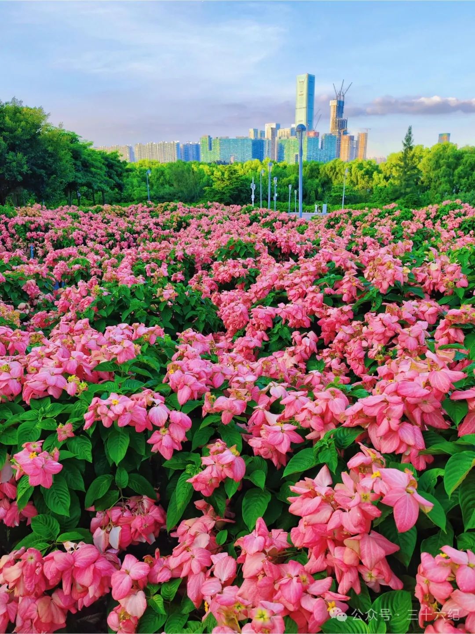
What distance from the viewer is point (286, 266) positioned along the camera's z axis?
13.1ft

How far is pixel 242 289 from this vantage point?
4.80 m

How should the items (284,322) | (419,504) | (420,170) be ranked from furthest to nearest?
(420,170), (284,322), (419,504)

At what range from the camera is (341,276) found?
3551 millimetres

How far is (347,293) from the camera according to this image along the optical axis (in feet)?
10.3

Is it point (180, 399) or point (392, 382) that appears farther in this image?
point (180, 399)

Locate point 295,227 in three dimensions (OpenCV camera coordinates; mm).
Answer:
(1336, -2052, 10133)

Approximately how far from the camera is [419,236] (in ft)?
24.4

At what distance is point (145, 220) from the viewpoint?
11336mm

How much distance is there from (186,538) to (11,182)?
2769 centimetres

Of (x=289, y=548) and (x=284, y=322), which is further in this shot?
(x=284, y=322)

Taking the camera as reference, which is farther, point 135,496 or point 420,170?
point 420,170

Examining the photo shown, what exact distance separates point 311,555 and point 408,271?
2214 mm

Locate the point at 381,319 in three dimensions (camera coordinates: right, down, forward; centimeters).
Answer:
(81, 1, 248)

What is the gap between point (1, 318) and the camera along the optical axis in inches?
131

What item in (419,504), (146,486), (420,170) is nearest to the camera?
(419,504)

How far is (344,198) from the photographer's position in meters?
52.1

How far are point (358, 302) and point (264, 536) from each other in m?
2.13

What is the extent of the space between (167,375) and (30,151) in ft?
89.6

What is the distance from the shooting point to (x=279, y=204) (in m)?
55.5

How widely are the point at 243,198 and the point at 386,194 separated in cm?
1613

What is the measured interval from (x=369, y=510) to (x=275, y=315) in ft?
7.51

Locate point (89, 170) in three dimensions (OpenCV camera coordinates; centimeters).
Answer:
(-1205, -1187, 3588)
